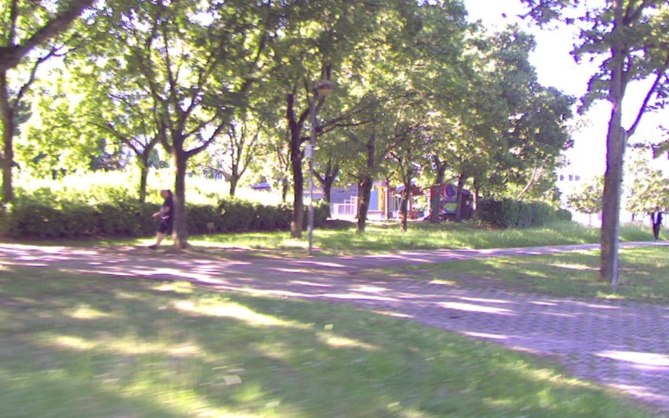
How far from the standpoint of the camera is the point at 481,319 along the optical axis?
1004cm

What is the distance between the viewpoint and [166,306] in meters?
8.30

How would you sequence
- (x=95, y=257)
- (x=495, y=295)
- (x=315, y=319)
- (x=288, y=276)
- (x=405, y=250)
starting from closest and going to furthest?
(x=315, y=319)
(x=495, y=295)
(x=288, y=276)
(x=95, y=257)
(x=405, y=250)

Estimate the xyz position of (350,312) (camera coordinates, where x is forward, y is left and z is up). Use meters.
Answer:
(8.72, -0.18, -1.20)

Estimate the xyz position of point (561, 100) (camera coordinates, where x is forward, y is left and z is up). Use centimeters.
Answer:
(3965, -1178, 554)

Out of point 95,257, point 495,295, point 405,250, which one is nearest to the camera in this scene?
point 495,295

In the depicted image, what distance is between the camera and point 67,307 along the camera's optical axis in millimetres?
8132

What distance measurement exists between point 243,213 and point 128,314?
25.8m

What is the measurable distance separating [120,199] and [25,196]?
4.29m

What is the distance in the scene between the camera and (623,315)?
1113 centimetres

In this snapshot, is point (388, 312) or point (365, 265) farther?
point (365, 265)

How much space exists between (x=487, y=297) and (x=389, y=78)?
14202mm

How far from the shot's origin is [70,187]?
26.8 m

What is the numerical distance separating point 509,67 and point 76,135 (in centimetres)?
2867

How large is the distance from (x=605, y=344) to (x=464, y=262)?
8460 mm

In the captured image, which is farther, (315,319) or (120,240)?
(120,240)

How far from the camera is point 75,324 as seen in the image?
691 cm

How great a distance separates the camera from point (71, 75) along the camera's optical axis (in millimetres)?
26454

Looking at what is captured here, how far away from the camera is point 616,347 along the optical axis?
8.67 metres

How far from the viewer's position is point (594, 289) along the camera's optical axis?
13127mm

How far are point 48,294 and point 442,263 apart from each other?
1020 centimetres

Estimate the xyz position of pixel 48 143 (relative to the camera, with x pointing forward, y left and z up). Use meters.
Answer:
(26.30, 11.10, 2.46)

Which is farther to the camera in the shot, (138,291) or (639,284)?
(639,284)
